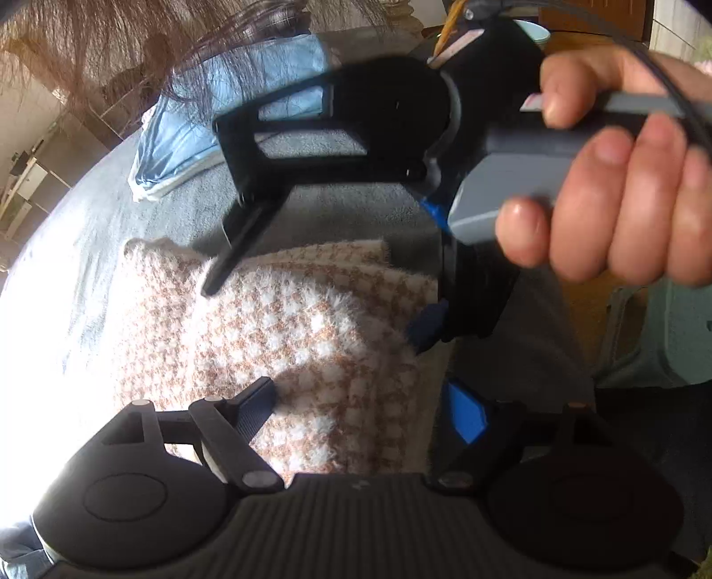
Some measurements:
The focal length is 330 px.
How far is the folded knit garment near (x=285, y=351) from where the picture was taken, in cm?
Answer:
14.9 cm
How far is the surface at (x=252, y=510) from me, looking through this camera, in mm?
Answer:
53 mm
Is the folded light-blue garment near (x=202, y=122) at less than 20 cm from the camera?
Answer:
No
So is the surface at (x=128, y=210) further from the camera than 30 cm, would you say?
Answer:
Yes
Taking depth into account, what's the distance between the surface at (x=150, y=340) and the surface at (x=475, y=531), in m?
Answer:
0.234 m
